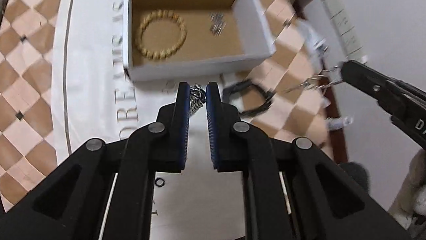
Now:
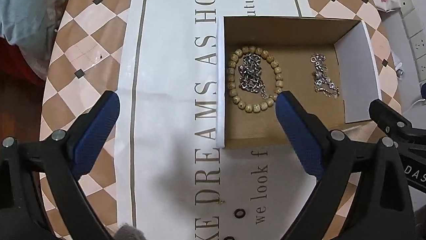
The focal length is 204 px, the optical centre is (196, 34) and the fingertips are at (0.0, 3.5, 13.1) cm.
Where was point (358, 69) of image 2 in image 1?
[249, 22]
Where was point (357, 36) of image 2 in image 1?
out of view
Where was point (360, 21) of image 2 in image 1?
out of view
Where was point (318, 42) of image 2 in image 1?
[217, 5]
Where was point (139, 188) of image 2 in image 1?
[72, 131]
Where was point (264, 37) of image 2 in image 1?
out of view
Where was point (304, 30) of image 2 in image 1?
out of view
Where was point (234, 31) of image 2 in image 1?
out of view
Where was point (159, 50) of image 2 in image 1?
[86, 14]
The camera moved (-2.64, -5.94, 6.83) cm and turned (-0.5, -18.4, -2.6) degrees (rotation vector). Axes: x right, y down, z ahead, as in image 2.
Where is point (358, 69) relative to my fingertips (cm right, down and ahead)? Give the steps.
Match in image 1: (249, 22)
Lens distortion: too large to triangulate
Estimated depth ~ 18.6 cm
Right of the camera ~ 19.7 cm
Down from the camera ~ 4.2 cm
From the fingertips = (right, down, depth) - fingertips = (19.7, 4.2, 18.6) - (0.0, 3.5, 13.1) = (19.7, 0.7, 5.5) cm
Is that point where the fingertips would close? no
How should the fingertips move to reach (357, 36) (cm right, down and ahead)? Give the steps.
Match in image 1: out of view, so can't triangulate
Estimated depth ~ 18.9 cm
Right of the camera ~ 19.5 cm
Down from the camera ~ 0.2 cm
From the fingertips = (right, down, depth) - fingertips = (19.5, 0.2, 18.9) - (0.0, 3.5, 13.1) = (19.5, -3.3, 5.8) cm
Is that point where the fingertips would close? no
